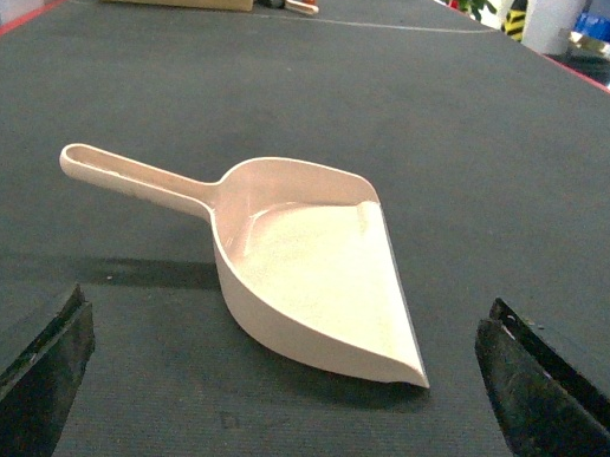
**Sliding the camera sideways to centre the handle, which way should it move, right or left?**
left

**Suppose the picture is rotated 270 degrees counterclockwise. Is the handle then in the bottom or top half?**
top

